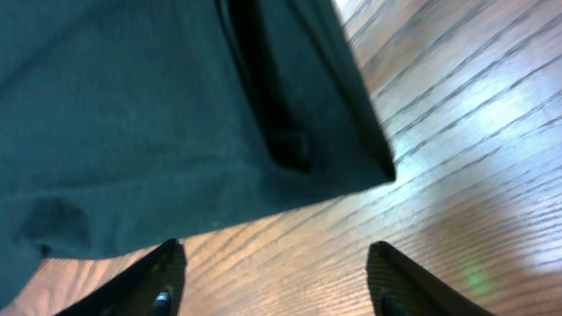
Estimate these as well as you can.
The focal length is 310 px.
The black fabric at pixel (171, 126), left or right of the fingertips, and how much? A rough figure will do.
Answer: Left 0.05 metres
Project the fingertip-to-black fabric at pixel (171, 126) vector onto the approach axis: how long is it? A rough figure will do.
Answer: 0.07 metres
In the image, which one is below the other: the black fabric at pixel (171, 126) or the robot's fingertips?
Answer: The robot's fingertips
